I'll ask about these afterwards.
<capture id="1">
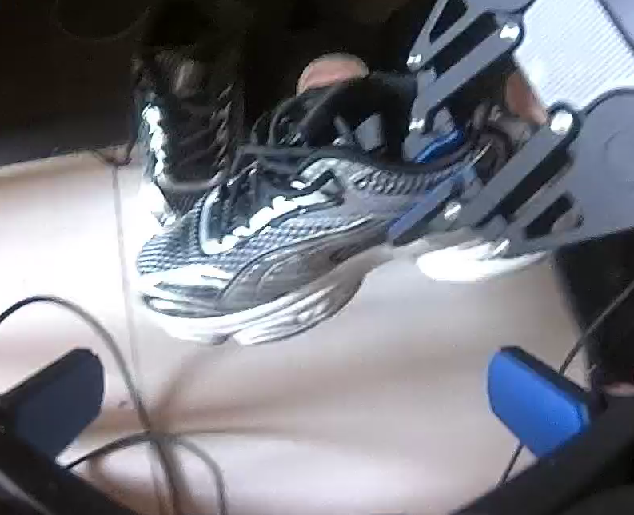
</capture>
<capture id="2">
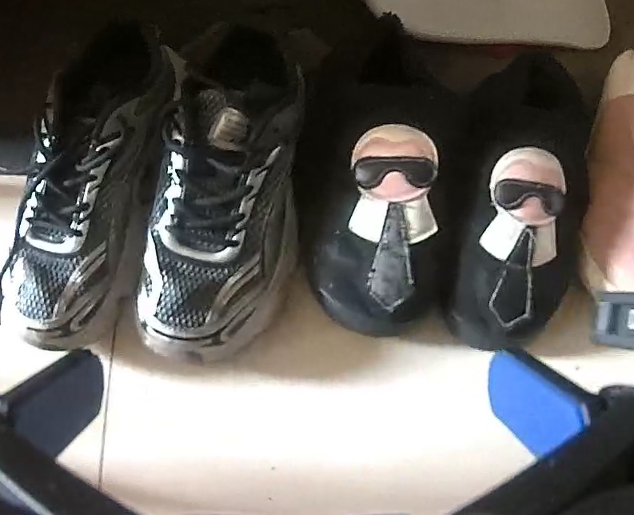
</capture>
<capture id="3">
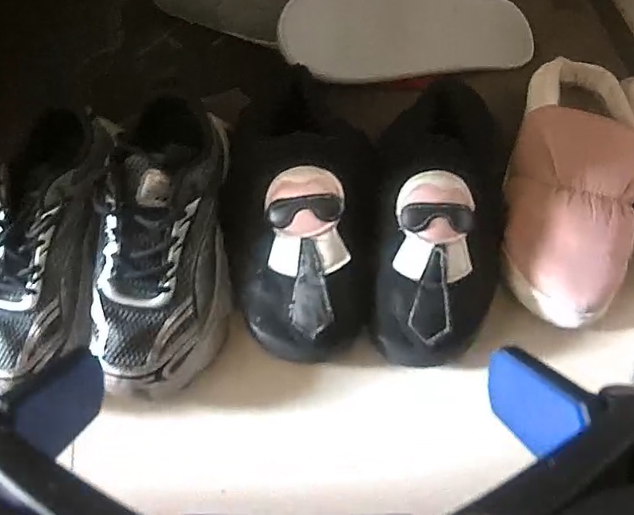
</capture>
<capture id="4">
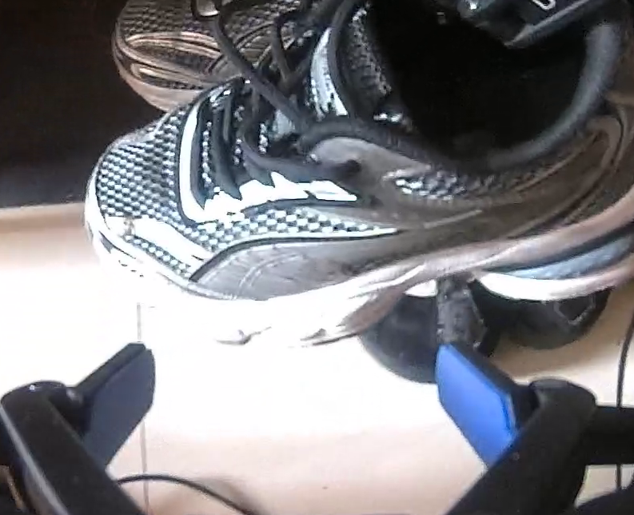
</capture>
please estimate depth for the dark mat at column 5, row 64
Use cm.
45.0
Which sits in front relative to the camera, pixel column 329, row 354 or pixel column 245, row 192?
pixel column 245, row 192
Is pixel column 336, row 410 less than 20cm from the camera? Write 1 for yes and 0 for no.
0
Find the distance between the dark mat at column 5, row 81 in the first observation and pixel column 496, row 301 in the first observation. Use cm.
50.1
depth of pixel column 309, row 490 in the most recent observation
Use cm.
36.4
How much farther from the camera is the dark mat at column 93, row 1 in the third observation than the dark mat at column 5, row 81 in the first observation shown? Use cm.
12.9
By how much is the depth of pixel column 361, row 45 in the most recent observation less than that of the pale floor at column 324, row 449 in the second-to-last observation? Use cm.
26.9
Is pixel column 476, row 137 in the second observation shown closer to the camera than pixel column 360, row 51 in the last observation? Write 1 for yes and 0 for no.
0
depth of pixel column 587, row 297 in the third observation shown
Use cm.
41.7
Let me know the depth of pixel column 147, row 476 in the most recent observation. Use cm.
36.1
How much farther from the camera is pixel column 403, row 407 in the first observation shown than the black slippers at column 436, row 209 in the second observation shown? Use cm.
7.6
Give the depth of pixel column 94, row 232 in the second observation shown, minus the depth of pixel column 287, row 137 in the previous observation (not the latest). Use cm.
-5.8
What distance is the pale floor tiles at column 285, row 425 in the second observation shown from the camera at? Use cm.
38.8
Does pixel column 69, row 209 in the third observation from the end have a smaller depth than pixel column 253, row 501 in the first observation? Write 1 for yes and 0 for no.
1
